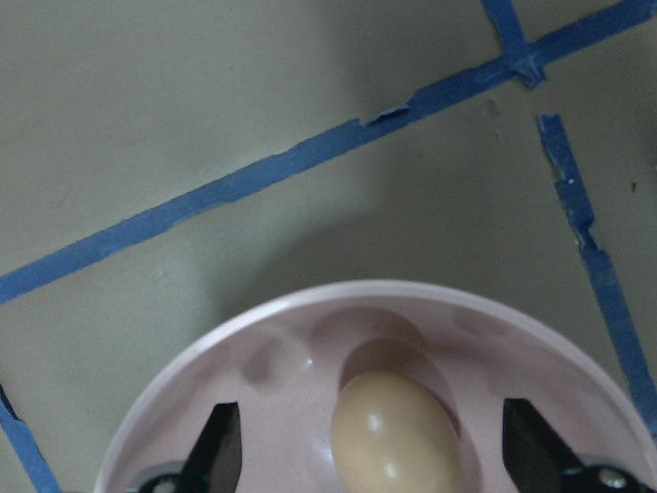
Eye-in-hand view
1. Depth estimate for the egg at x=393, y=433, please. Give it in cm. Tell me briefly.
The z-distance from the camera to the egg at x=393, y=433 is 15.6 cm.
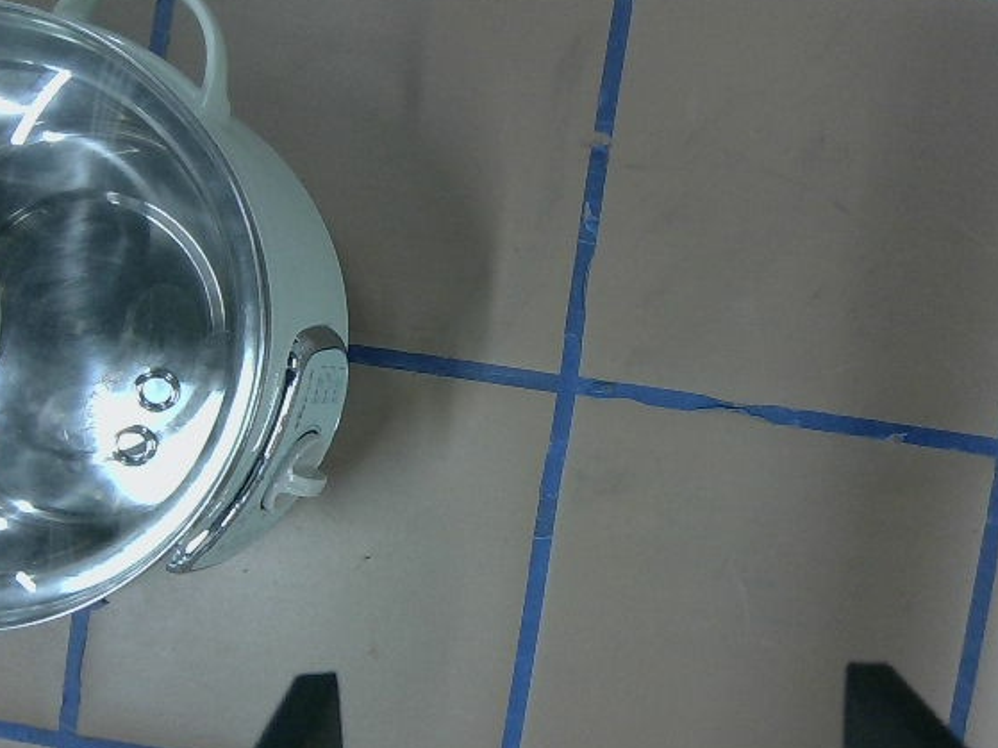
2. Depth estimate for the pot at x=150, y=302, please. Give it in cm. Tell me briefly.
The z-distance from the camera to the pot at x=150, y=302 is 40.7 cm.
